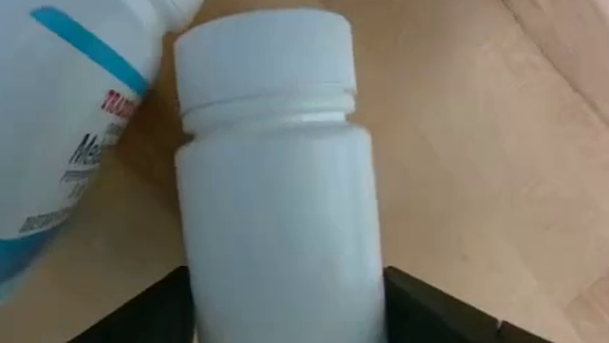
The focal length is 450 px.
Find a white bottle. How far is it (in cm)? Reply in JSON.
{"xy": [281, 204], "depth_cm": 8.1}
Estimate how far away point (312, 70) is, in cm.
8.2
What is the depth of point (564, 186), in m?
0.122
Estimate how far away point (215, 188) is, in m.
0.084
